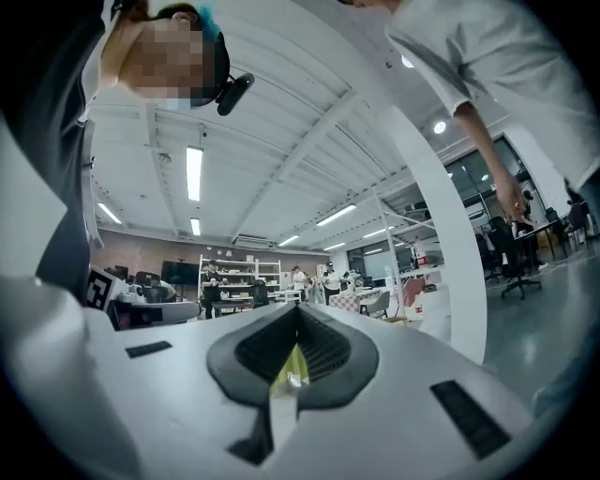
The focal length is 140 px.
Input: 2.9 m: is the surface at x=245, y=140 farther than that from the camera? (Y/N)
Output: N
Input: At what distance from the camera does the surface at x=236, y=289 appear? Roughly is fine. Answer in a sentence.
Output: Measured from the camera, the surface at x=236, y=289 is 4.6 m away.
Input: Please compare the surface at x=199, y=271 and the surface at x=264, y=196 and say which is nearer to the camera. Answer in a sentence.
Output: Comparing the surface at x=199, y=271 and the surface at x=264, y=196, the smaller distance from the camera belongs to the surface at x=264, y=196.
Input: Distance from the surface at x=236, y=289 to the surface at x=219, y=191? Roughly is fine. Answer in a sentence.
Output: Going straight from the surface at x=219, y=191 to the surface at x=236, y=289 covers 3.4 m.
Input: Estimate the camera's range to the surface at x=217, y=187. Roughly is fine. Answer in a sentence.
Output: The z-distance from the camera to the surface at x=217, y=187 is 2.5 m.
Input: Range to the surface at x=261, y=243? Roughly is fine. Answer in a sentence.
Output: From the lens, the surface at x=261, y=243 is about 5.3 m away.
Input: How far apart are the surface at x=199, y=271 and the surface at x=264, y=196 in real space, point to point? Roughly is fine. Answer in a sentence.
Output: The surface at x=199, y=271 and the surface at x=264, y=196 are 3.5 m apart.
